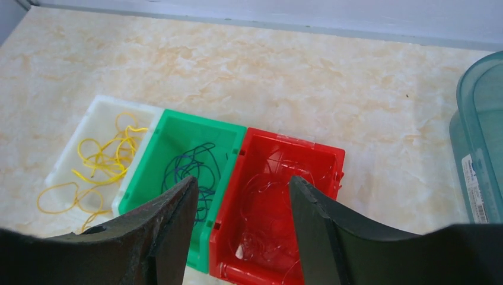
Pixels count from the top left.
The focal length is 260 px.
- the red bin @ (332, 155) depth along approach from the gripper tips: 0.10 m.
- lateral correction for the red bin @ (332, 155): Right: 0.10 m.
